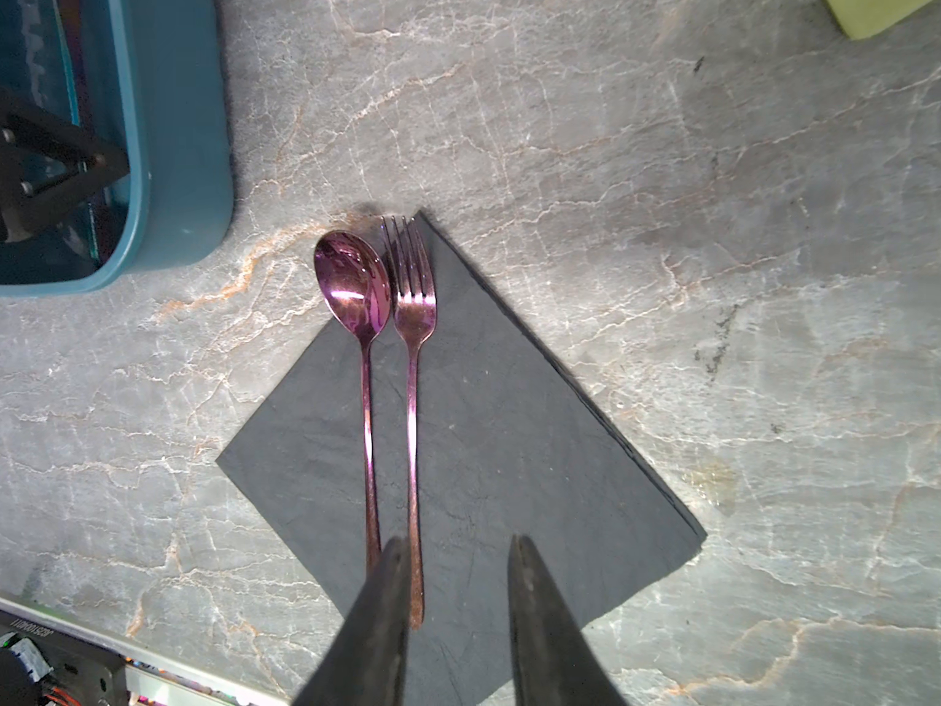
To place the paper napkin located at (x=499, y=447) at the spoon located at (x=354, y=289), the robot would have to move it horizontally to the left in the image.
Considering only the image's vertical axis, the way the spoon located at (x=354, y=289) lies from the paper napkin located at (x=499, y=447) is up.
